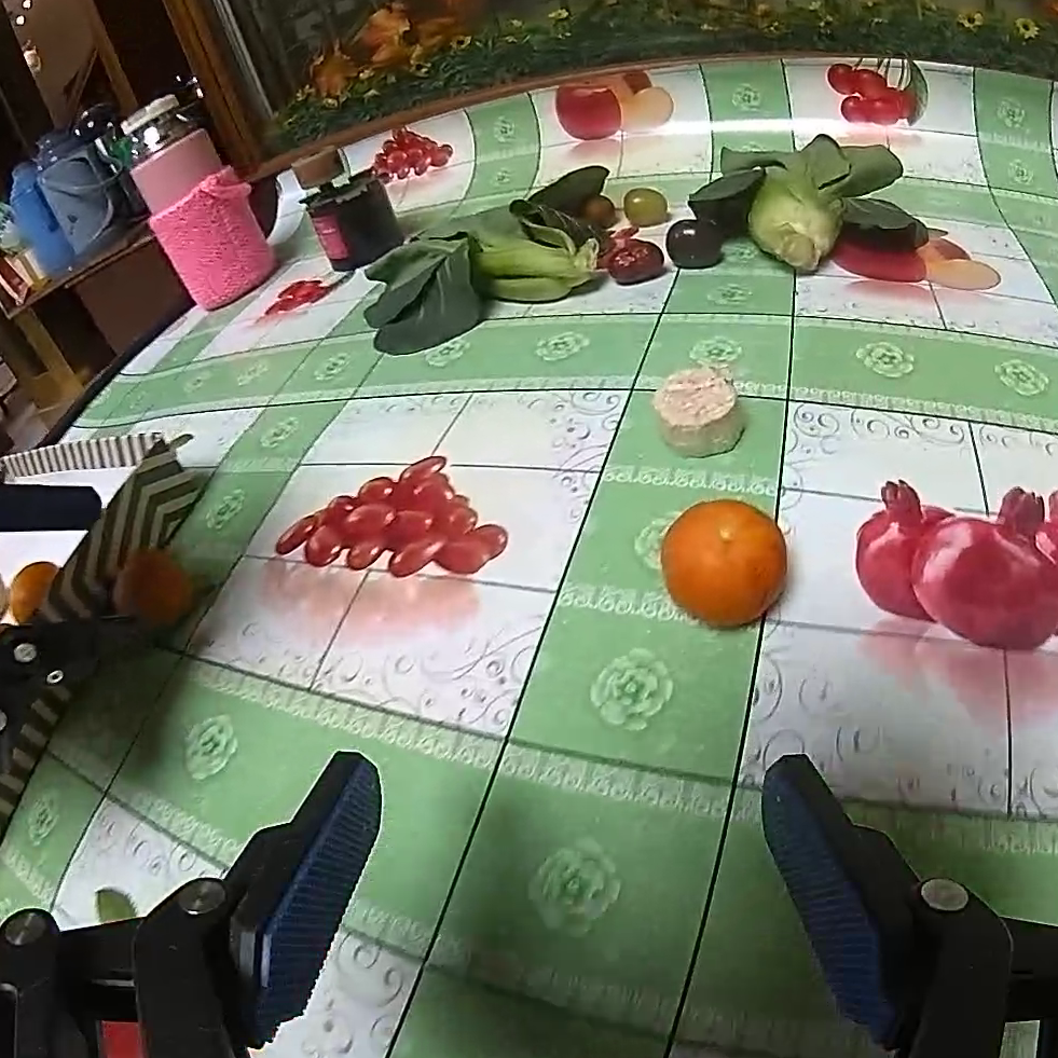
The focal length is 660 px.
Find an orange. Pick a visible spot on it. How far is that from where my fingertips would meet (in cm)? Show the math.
Where the fingertips would meet: pixel (572, 771), depth ~ 12.9 cm
Orange: pixel (720, 554), depth ~ 15.6 cm
Ahead = object depth - fingertip depth = 15.6 - 12.9 = 2.7 cm
Right of the fingertips ~ 3.6 cm
Down from the fingertips ~ -4.5 cm
Straight-line distance = sqrt(ahead**2 + right**2 + down**2) = sqrt(2.7**2 + 3.6**2 + (-4.5)**2) = 6.4 cm
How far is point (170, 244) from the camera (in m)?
0.402
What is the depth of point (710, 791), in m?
0.146
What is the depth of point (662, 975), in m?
0.122
